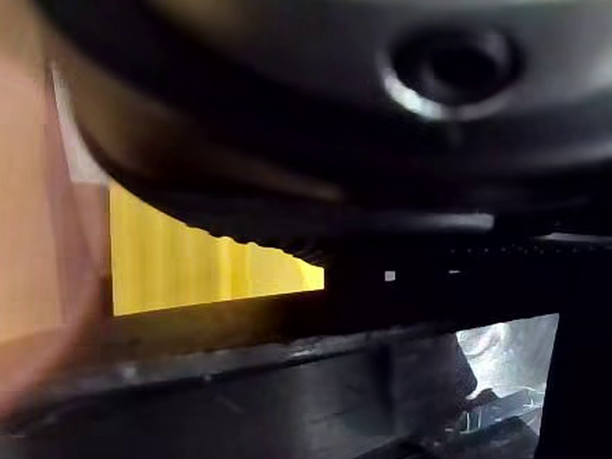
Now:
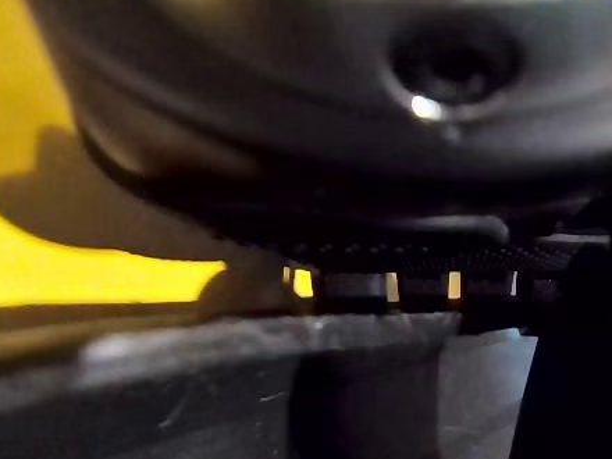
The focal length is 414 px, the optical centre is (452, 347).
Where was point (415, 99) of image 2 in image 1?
moved
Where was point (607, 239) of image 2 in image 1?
on the gripper
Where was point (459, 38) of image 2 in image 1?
on the gripper
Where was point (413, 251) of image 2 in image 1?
on the gripper
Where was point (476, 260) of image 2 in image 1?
on the gripper
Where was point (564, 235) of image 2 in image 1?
on the gripper
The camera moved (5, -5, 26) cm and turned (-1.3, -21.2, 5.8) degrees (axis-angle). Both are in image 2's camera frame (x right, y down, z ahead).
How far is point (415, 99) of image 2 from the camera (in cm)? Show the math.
Match in image 1: it moved, so can't triangulate
Estimated depth ≈ 4.2 cm
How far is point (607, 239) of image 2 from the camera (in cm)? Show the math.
Match in image 1: it moves with the camera, so can't triangulate
Estimated depth ≈ 6.3 cm
